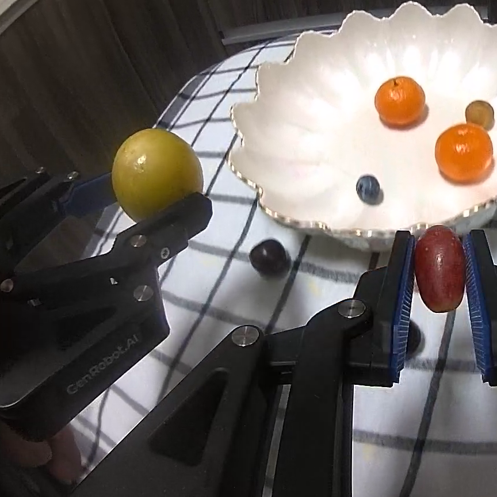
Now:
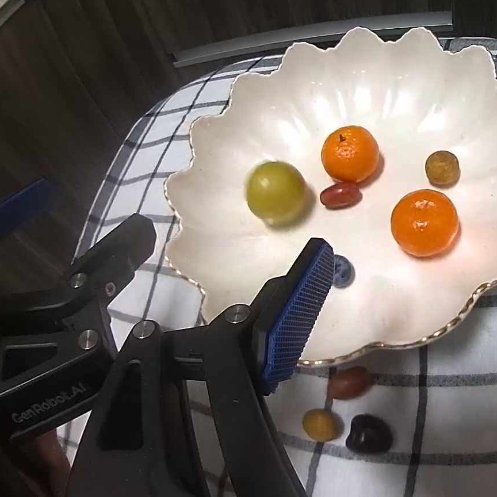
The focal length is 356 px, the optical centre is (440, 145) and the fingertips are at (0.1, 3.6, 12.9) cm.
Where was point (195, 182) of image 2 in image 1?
[259, 114]
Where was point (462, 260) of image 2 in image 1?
[493, 185]
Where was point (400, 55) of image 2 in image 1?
[446, 24]
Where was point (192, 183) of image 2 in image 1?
[256, 114]
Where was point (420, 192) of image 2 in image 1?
[461, 125]
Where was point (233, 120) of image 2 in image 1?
[295, 69]
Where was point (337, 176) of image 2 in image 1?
[388, 116]
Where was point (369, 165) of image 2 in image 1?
[417, 109]
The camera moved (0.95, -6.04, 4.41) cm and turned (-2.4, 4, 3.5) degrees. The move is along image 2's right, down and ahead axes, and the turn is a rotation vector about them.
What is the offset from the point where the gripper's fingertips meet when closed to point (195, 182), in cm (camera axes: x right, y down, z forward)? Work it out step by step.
Same point in image 1: (259, 114)
Lens distortion: too large to triangulate
Depth ≈ 23.5 cm
Right of the camera ≈ -19.6 cm
Down from the camera ≈ 3.0 cm
Offset = (right, down, depth) − fingertips = (-19.6, 3.0, 23.5) − (0.1, 3.6, 12.9) = (-19.7, -0.6, 10.6) cm
Between the fingers? no
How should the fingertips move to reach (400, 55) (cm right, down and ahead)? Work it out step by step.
Same point in image 1: (446, 24)
Lens distortion: small
Without the rotation = (446, 24) rotated by (2.4, -4, -3.5) degrees = (413, 7)
Shift in y = 7 − 55 = -48 px
Pixels from centre = 7 − 145 = -138 px
Depth = (focal length × move down − pixels from centre × move ahead) / shift = (356 × (-6.04) − (-138) × 4.41) / (-48) = (-2150.24 − (-608.58)) / (-48) = -1541.66 / (-48) = 32.1 cm
Right of the camera ≈ -3.7 cm
Down from the camera ≈ -8.4 cm
Offset = (right, down, depth) − fingertips = (-3.7, -8.4, 32.1) − (0.1, 3.6, 12.9) = (-3.8, -12.0, 19.2) cm
Between the fingers? no
